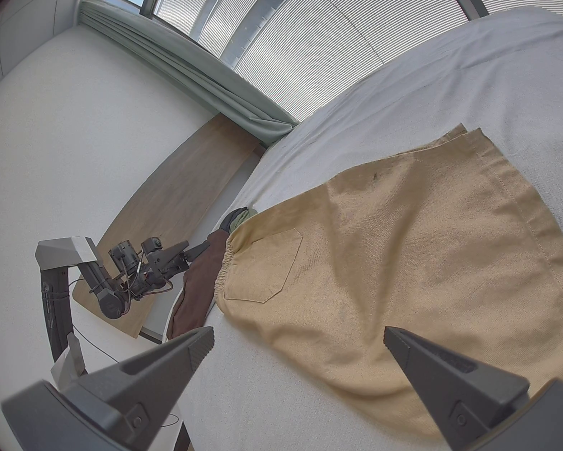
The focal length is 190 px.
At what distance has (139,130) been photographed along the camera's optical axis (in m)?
0.94

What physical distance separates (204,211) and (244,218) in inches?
24.21

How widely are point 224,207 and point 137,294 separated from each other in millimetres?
840

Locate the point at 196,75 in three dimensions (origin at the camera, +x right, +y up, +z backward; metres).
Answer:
(-0.589, 1.005, -1.004)

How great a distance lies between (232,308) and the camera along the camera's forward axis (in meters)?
0.26

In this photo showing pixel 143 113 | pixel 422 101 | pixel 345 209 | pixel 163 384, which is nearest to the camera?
pixel 163 384

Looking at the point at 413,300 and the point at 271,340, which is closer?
the point at 413,300

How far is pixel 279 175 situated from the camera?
0.64 m

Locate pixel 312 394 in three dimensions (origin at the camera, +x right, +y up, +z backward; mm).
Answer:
(25, -153, -129)

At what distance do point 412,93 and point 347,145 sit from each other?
193 mm

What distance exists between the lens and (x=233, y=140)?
1278 millimetres

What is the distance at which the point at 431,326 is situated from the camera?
0.09 m

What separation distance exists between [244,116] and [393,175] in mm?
1277

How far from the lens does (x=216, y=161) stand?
3.832 feet

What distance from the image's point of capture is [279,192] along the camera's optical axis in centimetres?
52.9

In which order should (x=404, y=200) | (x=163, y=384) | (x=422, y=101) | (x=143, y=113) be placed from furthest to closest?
(x=143, y=113) > (x=422, y=101) > (x=404, y=200) > (x=163, y=384)

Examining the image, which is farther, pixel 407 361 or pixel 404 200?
pixel 404 200

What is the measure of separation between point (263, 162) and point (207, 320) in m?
0.92

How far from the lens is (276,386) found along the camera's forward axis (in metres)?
0.16

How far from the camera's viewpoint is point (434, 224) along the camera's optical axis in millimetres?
134

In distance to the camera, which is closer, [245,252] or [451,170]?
[451,170]

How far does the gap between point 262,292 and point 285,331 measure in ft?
0.26

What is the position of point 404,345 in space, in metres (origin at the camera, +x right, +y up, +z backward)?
(0.054, -0.053, -0.062)
